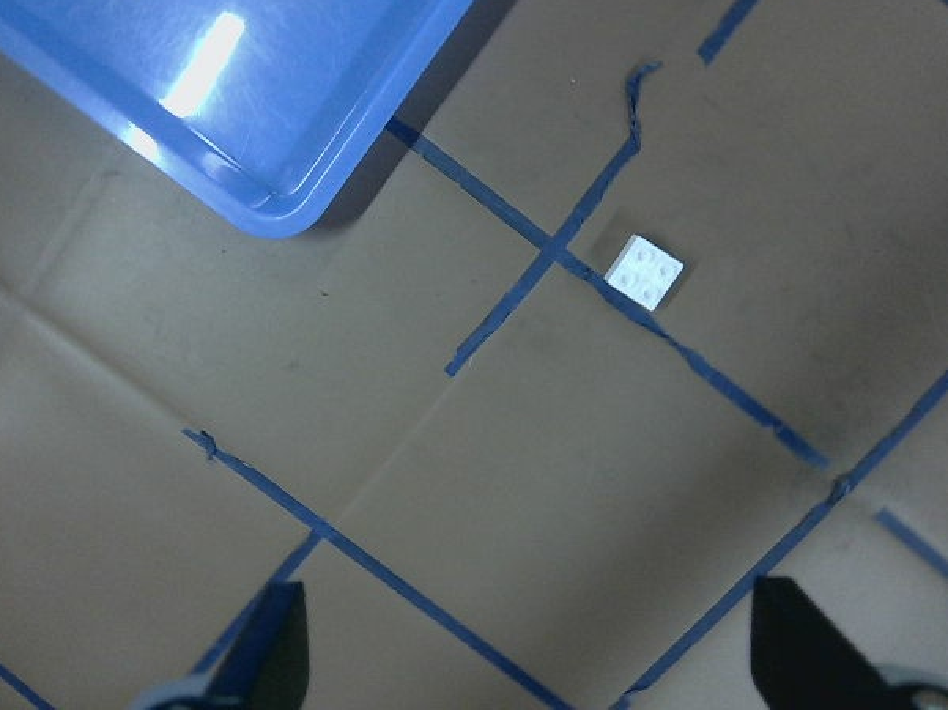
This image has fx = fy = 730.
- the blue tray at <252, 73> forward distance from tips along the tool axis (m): 0.295
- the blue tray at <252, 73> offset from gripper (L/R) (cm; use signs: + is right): -14.2
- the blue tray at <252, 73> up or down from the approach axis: up
